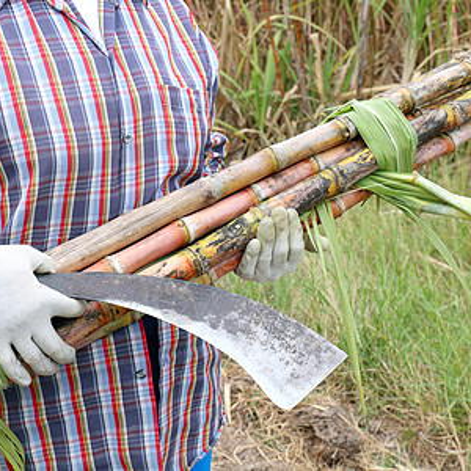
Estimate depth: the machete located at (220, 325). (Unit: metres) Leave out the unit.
1.450

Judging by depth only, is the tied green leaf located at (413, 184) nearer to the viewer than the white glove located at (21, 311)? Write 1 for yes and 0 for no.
0

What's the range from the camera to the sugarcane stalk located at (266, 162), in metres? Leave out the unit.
1.595

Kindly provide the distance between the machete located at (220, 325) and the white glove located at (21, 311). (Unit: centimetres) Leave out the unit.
26.1

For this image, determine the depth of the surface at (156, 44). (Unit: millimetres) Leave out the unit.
1633

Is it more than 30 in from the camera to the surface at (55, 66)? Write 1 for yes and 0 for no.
1

